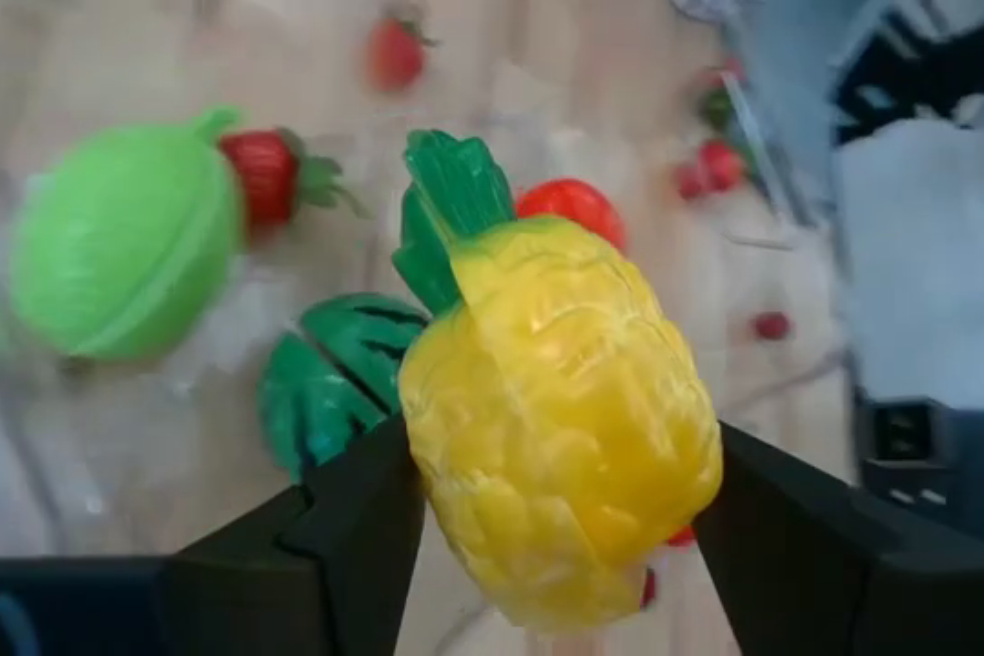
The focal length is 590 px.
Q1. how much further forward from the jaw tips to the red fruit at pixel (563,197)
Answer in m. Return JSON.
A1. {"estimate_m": 0.156}

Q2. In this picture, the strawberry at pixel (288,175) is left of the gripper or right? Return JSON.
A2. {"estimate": "left"}

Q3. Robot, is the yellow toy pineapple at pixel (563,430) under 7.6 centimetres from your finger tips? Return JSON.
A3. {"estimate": true}

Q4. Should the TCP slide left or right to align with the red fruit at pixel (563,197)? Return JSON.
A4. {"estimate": "right"}

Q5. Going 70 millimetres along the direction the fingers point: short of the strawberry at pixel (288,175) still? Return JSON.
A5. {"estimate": true}

